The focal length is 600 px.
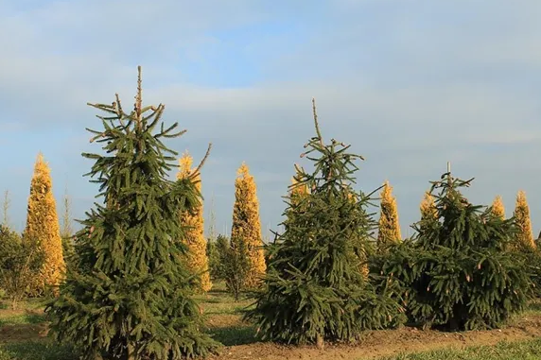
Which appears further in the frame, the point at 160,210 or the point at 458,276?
the point at 458,276

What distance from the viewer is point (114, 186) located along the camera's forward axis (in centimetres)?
788

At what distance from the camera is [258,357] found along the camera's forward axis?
8.20m

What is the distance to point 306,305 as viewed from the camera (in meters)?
8.67

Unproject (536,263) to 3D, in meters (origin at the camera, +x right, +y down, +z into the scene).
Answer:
(8.79, 2.75, 19.51)

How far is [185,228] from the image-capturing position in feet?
26.3

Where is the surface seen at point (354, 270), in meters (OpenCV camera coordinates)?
(1.31, 1.42, 9.29)

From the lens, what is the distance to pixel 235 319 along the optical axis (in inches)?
528

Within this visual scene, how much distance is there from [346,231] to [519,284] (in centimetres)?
346

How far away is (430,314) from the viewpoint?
35.2 feet

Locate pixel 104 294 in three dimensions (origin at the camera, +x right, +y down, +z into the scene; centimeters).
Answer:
(-201, 139, 728)

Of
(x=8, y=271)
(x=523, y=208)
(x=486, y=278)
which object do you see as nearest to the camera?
(x=486, y=278)

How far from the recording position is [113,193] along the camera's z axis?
7.90 m

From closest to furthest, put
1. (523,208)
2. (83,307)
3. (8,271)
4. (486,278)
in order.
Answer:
(83,307)
(486,278)
(8,271)
(523,208)

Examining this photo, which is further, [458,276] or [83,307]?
[458,276]

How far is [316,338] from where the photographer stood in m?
9.18

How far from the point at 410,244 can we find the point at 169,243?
5.04 metres

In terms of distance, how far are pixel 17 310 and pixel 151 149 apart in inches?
392

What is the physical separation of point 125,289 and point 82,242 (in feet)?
3.40

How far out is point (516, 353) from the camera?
28.3ft

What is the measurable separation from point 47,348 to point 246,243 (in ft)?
40.1

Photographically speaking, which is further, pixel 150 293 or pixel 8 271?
pixel 8 271

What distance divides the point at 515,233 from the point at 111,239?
7.41 m
